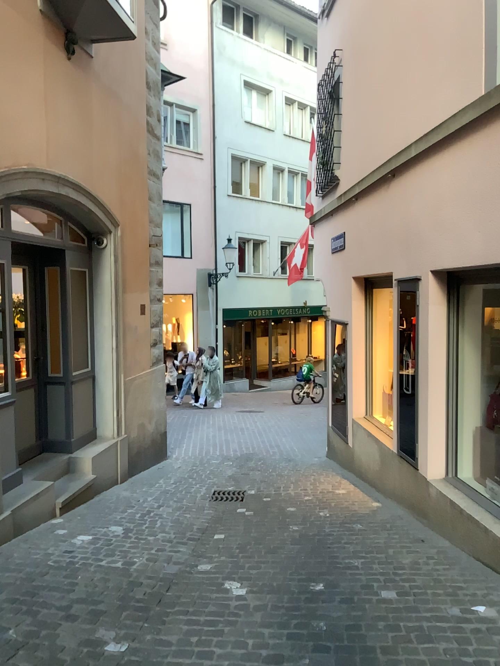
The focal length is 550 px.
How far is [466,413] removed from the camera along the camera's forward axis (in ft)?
15.0

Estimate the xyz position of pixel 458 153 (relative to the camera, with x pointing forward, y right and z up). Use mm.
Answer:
(3975, 1506, 1240)

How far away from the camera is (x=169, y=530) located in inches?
177

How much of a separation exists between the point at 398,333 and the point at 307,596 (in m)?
2.51

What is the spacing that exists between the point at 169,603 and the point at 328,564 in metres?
1.15

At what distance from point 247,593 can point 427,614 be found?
103cm

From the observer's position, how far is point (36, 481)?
482cm

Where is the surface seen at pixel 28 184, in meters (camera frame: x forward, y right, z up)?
(4.35, -1.73, 1.11)

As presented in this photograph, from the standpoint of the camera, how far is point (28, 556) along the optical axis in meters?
3.83

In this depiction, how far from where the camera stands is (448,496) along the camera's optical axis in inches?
166

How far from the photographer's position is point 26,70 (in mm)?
4406

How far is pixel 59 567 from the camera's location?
367 cm

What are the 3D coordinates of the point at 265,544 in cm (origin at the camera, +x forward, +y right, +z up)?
(420, 13, -166)

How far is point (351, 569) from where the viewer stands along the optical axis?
3.63 meters

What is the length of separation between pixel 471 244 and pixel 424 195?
3.01ft

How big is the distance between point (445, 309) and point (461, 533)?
5.76 ft

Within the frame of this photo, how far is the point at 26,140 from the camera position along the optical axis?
436 centimetres
